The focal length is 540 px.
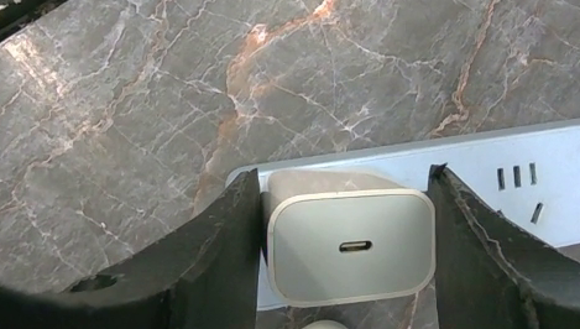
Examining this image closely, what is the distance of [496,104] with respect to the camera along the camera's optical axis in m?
0.204

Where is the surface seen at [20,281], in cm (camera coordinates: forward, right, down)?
(18.9, -8.7, 3.7)

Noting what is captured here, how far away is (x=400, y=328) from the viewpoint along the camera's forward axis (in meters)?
0.212

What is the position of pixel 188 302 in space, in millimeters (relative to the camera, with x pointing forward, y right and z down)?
(75, -13, 18)

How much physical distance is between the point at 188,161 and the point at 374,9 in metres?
0.086

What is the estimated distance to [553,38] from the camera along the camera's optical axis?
0.204 m

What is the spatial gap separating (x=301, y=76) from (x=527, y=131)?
3.27 inches

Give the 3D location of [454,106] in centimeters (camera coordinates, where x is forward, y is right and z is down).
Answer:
(20.2, 6.4, -2.2)

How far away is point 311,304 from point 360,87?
3.57 inches

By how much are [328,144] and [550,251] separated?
0.382ft

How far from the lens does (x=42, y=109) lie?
0.596 feet

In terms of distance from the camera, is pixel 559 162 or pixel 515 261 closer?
pixel 515 261

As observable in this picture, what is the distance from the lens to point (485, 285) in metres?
0.079

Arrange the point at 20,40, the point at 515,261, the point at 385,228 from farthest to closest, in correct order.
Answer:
the point at 20,40
the point at 385,228
the point at 515,261

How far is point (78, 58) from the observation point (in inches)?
7.11

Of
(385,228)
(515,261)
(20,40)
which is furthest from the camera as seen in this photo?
(20,40)

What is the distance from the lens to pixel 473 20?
0.648 ft

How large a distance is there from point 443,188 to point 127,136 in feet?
0.365

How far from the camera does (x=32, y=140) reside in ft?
0.599

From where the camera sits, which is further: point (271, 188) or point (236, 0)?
point (236, 0)

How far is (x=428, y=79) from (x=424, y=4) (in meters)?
0.029

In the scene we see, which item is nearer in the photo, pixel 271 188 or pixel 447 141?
pixel 271 188

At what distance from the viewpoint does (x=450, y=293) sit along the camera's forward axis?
0.354ft
